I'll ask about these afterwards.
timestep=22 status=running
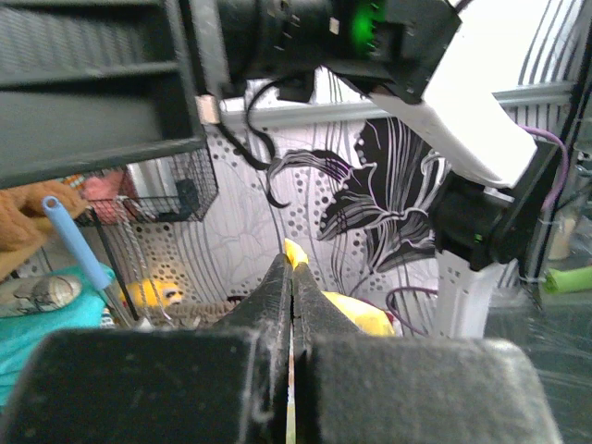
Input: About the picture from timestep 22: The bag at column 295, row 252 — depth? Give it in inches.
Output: 5.9
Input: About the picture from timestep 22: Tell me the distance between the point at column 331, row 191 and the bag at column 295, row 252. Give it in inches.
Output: 24.3
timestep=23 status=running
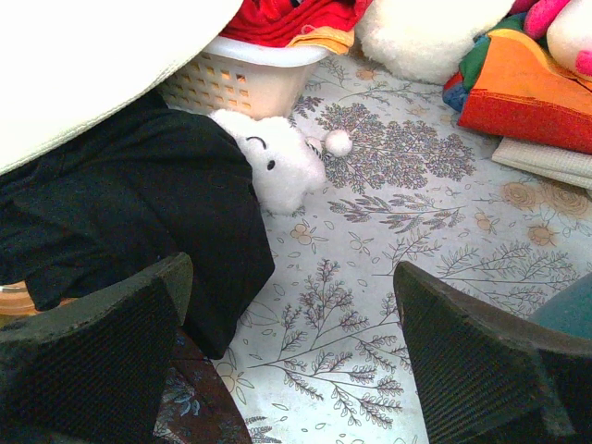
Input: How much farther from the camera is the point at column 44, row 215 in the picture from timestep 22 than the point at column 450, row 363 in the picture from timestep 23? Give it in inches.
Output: 16.2
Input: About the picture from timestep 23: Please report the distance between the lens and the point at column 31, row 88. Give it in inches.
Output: 6.2
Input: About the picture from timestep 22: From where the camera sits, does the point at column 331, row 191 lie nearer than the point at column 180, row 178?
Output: No.
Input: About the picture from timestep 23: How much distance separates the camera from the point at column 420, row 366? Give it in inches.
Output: 4.7
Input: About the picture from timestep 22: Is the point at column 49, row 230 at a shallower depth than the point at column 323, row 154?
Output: Yes.
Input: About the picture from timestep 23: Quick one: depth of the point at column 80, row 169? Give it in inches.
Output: 6.3
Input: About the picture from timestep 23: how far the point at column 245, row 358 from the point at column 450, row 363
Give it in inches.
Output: 5.9
